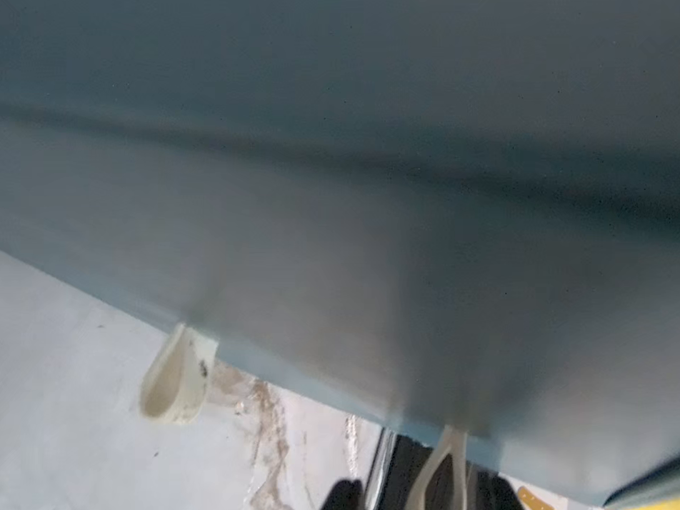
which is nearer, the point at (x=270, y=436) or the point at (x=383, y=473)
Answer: point at (x=270, y=436)
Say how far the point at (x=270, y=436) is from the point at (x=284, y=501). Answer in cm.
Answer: 4.6
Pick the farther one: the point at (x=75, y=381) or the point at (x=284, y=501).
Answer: point at (x=284, y=501)
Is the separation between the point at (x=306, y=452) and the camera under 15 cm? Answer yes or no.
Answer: No.
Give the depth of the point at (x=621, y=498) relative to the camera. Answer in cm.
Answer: 9.8
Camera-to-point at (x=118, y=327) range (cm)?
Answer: 16.6
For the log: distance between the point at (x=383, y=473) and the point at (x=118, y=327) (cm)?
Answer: 28.0
